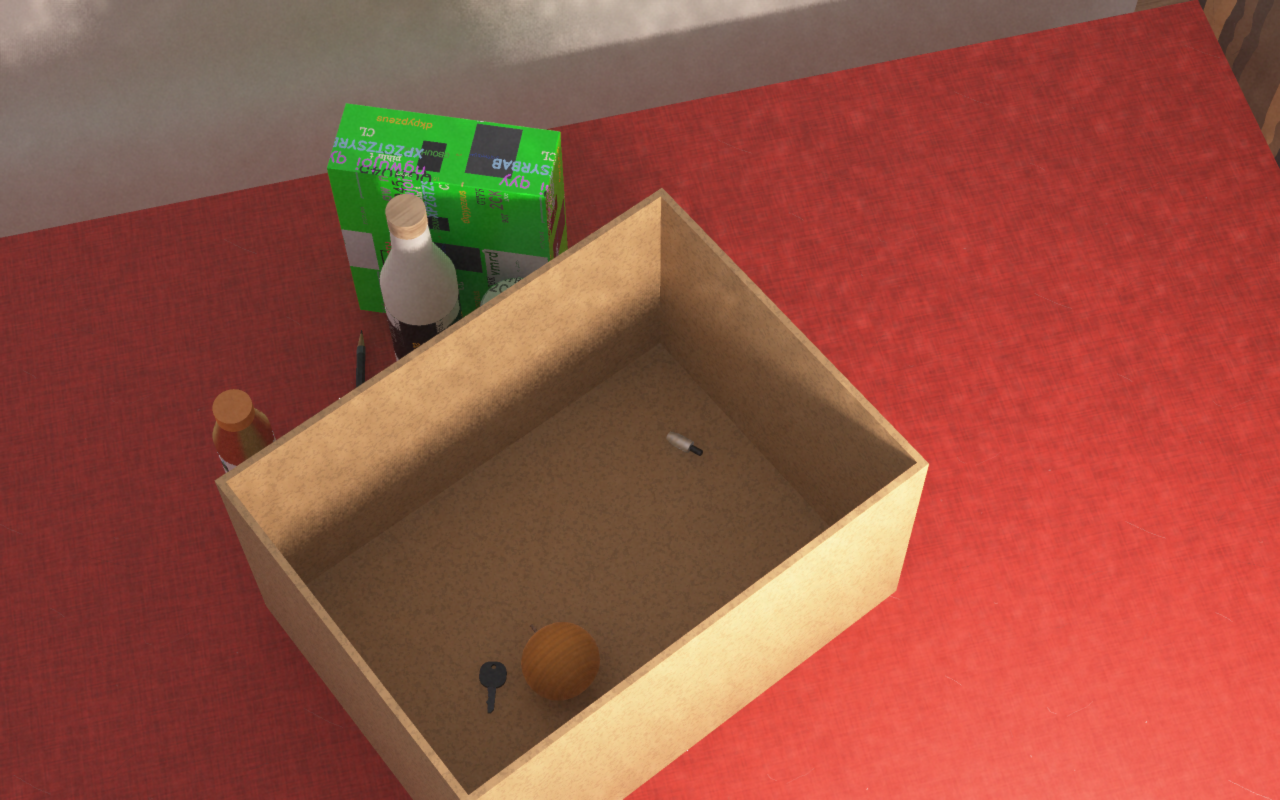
Q1. Any idea how far the spot at (489, 117) is from the bottle located at (416, 279)? [m] Round it. Number only.
A1. 0.5

Q2. Any idea how far the box located at (460, 188) is from the key located at (492, 680)? [m] Round it. Number only.
A2. 0.4

Q3. Any idea how far the plug located at (683, 443) is from the spot at (367, 534)? [m] Round it. Number only.
A3. 0.3

Q4. Any idea how far the spot at (911, 512) is from the spot at (709, 317)? [m] Round it. Number only.
A4. 0.2

Q5. Any idea how far the spot at (1116, 387) is from the spot at (185, 215)? [m] Round it. Number only.
A5. 0.8

Q6. Less than 1 m between the lens and the plug located at (683, 443)? Return a boolean.
A6. false

Q7. What is the depth value of the box located at (460, 188)? [m] Round it. Number only.
A7. 1.6

